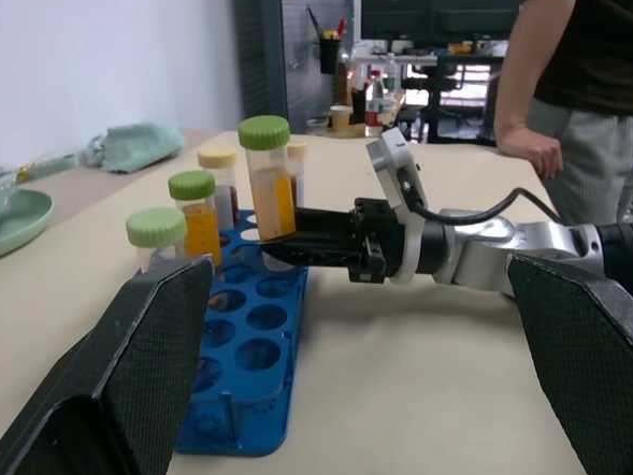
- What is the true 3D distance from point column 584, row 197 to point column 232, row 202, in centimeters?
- I get 79.8 cm.
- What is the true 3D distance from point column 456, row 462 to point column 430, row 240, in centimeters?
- I get 15.2 cm.
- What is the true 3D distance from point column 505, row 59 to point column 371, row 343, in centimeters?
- I get 70.0 cm.
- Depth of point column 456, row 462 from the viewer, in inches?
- That's 9.6 in.
